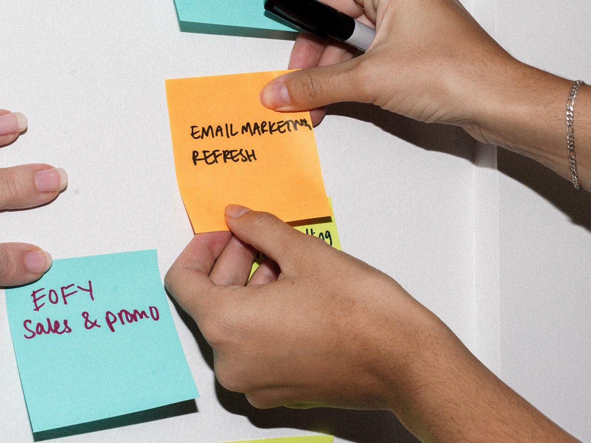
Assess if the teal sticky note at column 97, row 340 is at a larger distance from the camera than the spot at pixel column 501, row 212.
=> nope
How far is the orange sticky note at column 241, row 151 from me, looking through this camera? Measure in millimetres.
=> about 373 millimetres
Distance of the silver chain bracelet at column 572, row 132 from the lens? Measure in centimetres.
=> about 38.4 centimetres
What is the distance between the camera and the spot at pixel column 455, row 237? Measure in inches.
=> about 16.9 inches
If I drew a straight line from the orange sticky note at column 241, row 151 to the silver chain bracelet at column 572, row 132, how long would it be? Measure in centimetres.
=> about 16.5 centimetres
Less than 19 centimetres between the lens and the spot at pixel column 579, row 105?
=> nope
